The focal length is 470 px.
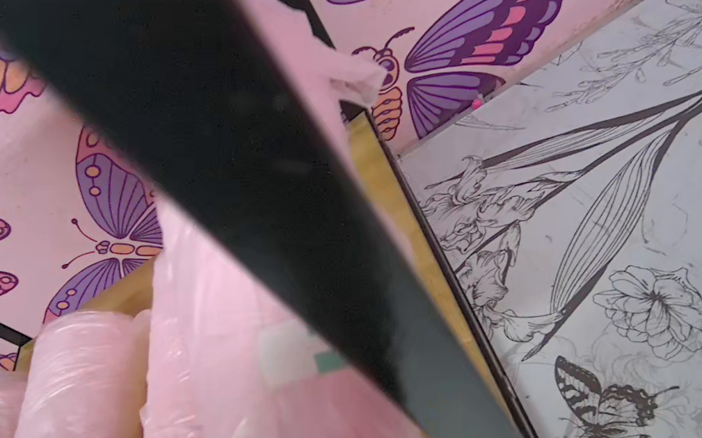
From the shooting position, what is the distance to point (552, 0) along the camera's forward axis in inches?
18.93

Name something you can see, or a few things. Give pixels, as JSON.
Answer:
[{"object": "black frame bar", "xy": [240, 172]}]

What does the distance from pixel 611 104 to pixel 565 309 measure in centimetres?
18.2

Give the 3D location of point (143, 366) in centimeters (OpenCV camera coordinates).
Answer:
(-10.3, 6.8, 22.0)

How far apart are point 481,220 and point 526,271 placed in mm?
62

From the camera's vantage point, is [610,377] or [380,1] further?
[380,1]

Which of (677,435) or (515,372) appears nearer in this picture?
(677,435)

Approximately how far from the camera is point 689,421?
27.4 cm

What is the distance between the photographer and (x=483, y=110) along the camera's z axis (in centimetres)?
48.7

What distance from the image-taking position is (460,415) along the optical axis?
0.236 ft

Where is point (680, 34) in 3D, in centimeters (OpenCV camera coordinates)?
(27.4, -14.2, 42.9)

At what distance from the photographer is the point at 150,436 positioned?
154 millimetres

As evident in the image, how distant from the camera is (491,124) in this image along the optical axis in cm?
47.1

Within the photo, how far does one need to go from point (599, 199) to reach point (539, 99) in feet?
0.407

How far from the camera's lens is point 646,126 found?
394mm

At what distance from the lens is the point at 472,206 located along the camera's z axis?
426mm

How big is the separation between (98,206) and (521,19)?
1.511 feet

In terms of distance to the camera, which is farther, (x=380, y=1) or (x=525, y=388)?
(x=380, y=1)
